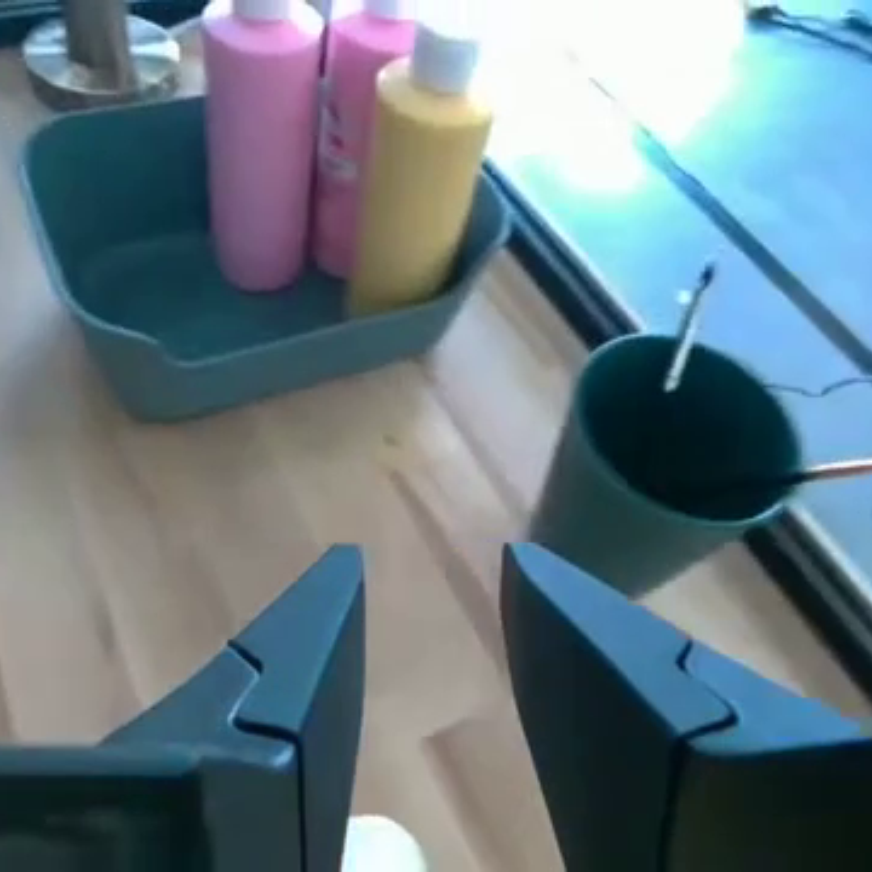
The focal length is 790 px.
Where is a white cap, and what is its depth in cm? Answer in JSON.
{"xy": [444, 59], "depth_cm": 28.7}
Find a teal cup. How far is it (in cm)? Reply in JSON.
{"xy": [672, 463], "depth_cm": 31.4}
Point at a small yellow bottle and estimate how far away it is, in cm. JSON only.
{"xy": [434, 112], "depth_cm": 29.9}
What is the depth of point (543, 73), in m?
2.20
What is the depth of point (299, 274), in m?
0.42
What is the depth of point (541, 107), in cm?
209.8
